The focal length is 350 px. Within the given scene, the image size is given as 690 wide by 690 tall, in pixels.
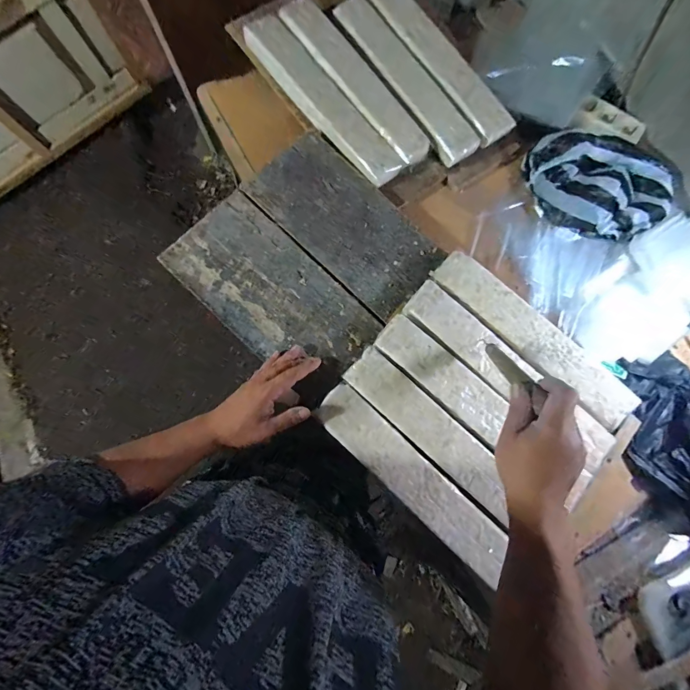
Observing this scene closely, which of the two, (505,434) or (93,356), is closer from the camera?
(505,434)

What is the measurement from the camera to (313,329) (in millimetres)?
541

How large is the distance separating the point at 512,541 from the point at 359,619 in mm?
174

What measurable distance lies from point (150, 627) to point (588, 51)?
1.057m

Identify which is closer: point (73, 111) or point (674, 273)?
point (674, 273)

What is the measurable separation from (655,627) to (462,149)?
0.811 metres

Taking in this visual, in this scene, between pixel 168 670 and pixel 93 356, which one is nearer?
pixel 168 670

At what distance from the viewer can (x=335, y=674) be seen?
23.8cm

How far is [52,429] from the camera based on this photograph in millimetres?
1406

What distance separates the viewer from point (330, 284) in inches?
21.89

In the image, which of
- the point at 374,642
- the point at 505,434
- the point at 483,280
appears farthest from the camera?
the point at 483,280

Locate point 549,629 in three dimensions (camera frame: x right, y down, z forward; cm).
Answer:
(18.3, 25.5, 31.7)

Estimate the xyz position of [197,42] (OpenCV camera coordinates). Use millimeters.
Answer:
(-527, -1078, 1211)

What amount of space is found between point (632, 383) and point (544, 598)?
0.444m

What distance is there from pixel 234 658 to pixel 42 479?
0.817 feet

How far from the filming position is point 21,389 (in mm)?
1358

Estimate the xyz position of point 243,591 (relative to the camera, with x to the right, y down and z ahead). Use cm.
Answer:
(-7.2, 17.4, 24.2)

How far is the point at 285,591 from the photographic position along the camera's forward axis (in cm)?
27.6

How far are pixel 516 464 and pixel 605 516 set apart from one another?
1.142 feet

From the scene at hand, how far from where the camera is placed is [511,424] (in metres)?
0.384

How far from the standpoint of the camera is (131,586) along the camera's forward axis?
19.9cm

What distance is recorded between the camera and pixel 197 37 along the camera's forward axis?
3.948 ft

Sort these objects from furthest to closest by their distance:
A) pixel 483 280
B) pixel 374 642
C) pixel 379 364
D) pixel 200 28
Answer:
pixel 200 28
pixel 483 280
pixel 379 364
pixel 374 642
